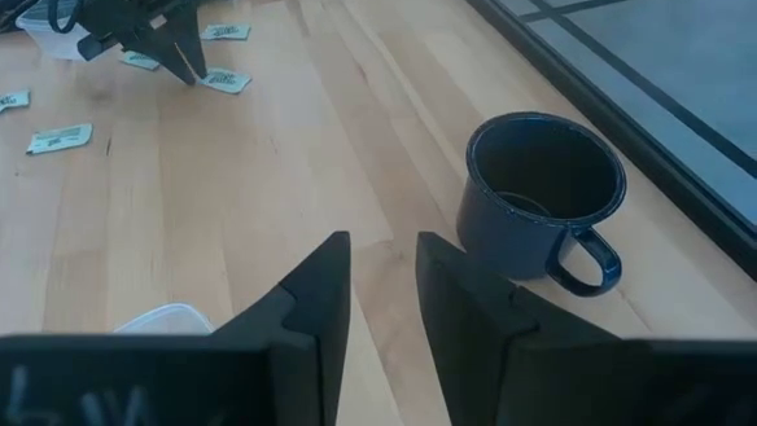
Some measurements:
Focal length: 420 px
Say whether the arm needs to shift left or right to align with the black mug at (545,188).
right
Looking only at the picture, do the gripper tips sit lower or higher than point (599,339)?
higher
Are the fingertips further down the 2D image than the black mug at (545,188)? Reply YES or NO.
YES
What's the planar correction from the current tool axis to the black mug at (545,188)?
right by 15.4 cm / down by 6.2 cm
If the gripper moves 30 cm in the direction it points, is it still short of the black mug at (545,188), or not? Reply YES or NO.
NO
